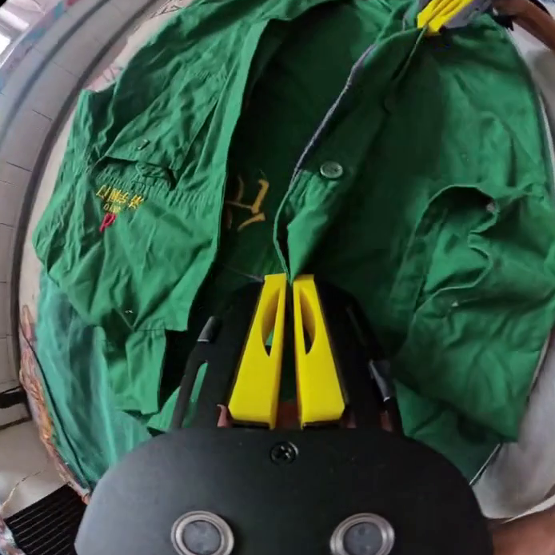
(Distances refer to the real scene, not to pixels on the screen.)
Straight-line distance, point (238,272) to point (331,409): 185 millimeters.
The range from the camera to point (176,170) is 261 millimeters.
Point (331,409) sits 61 millimeters from the camera.
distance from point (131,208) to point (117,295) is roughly 118 millimeters
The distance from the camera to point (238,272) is 231 millimeters.
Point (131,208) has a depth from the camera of 263 millimeters.
